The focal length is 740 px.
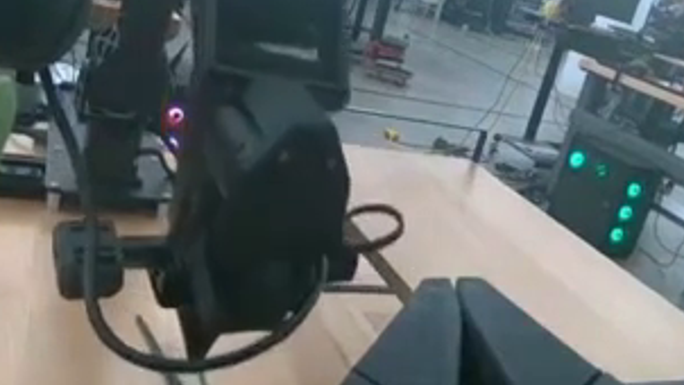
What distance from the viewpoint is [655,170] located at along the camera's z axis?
350.1cm

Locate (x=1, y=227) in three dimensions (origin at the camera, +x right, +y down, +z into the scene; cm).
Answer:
(-30.7, 3.1, 67.8)

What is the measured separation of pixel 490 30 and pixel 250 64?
16.177ft

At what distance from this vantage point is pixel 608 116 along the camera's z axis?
3.851m

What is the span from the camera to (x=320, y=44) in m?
0.388

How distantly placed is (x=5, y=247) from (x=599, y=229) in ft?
11.090

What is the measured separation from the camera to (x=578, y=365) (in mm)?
74

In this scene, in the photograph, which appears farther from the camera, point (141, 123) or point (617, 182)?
point (617, 182)

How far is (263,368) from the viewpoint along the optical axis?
0.571 m

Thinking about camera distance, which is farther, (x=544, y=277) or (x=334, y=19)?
(x=544, y=277)

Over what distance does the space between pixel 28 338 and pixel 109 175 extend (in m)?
0.259

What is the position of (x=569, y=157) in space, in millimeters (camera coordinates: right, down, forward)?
(1161, -180, 3695)

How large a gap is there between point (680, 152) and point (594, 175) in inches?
21.25

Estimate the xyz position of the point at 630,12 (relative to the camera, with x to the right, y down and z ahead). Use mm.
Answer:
(1709, -1066, 4252)

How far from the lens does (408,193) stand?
0.579 metres

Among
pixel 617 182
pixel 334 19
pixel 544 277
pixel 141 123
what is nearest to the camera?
pixel 334 19

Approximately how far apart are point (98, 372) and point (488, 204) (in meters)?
0.323

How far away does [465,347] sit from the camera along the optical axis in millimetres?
84

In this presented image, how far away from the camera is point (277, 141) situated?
13.30 inches

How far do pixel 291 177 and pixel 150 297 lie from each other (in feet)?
1.077

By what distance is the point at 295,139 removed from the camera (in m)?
0.339

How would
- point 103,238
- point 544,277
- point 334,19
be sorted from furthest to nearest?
point 544,277 → point 103,238 → point 334,19

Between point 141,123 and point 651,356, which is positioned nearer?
point 651,356
